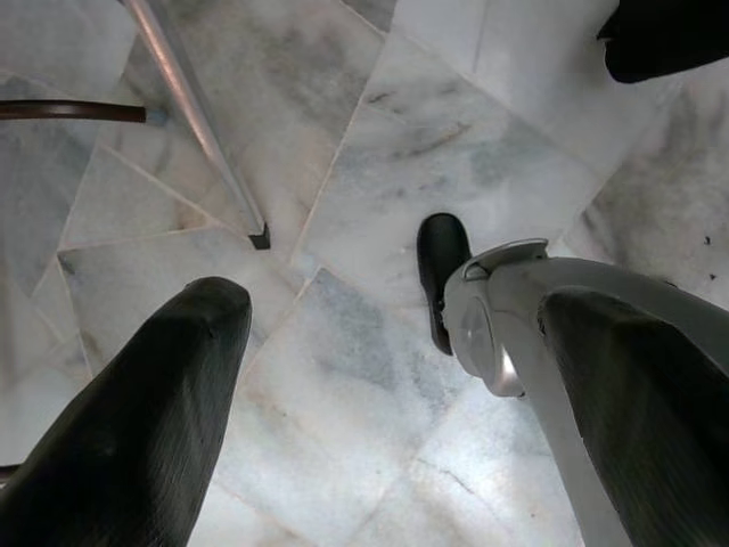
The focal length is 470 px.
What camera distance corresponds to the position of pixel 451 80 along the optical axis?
1.974ft

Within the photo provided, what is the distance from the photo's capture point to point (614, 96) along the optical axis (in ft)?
1.975

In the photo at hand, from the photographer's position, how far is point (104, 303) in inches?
25.51

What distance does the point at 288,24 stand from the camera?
59.7 centimetres

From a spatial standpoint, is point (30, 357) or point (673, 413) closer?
point (673, 413)

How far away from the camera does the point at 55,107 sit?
532 mm

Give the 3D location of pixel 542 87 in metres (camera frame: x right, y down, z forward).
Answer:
(0.225, -0.243, 0.601)

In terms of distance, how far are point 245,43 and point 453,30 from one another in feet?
0.887

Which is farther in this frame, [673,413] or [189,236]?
[189,236]

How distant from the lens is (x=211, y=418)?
7.8cm

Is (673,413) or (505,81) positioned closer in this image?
(673,413)

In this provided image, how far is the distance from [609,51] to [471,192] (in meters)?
0.230

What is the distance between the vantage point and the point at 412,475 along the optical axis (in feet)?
2.170

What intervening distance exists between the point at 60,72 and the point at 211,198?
259 mm

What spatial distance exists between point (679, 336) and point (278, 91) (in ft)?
2.012

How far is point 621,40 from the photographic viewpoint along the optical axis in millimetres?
531

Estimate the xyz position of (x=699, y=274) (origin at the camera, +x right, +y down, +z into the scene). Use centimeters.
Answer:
(45.0, 0.0, 63.0)

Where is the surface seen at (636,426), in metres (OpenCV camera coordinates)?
(0.040, 0.023, 0.070)

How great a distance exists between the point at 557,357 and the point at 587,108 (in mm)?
609

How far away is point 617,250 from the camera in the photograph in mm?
626

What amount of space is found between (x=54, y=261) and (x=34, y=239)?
39 millimetres
